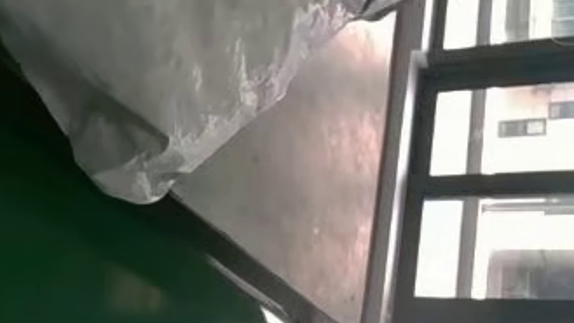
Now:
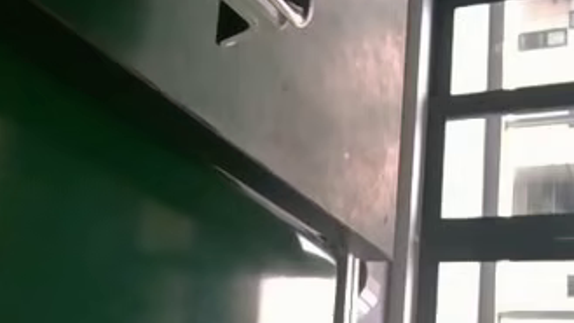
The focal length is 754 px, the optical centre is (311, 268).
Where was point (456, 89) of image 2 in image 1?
[435, 171]
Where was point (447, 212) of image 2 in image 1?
[420, 290]
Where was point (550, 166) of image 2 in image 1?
[525, 251]
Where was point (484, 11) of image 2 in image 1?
[466, 97]
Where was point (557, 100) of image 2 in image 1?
[533, 187]
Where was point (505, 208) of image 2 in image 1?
[478, 290]
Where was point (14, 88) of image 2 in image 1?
out of view
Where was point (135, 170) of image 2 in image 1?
[97, 234]
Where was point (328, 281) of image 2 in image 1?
out of view
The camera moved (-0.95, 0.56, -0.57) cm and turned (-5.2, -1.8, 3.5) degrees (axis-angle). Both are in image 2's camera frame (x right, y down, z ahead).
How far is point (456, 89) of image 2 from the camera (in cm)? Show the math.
Match in image 1: (435, 171)
Lens distortion: small
Corrected for the turn = (435, 171) rotated by (5.2, 1.8, -3.5) degrees = (453, 91)
Disparity in x = 453 − 456 = -3 px, too small to triangulate
Depth by eye ≈ 314.2 cm
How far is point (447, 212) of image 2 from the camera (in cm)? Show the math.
Match in image 1: (420, 290)
Lens distortion: small
Corrected for the turn = (420, 290) rotated by (5.2, 1.8, -3.5) degrees = (444, 214)
Disparity in x = 444 − 447 = -3 px, too small to triangulate
Depth by eye ≈ 305.0 cm
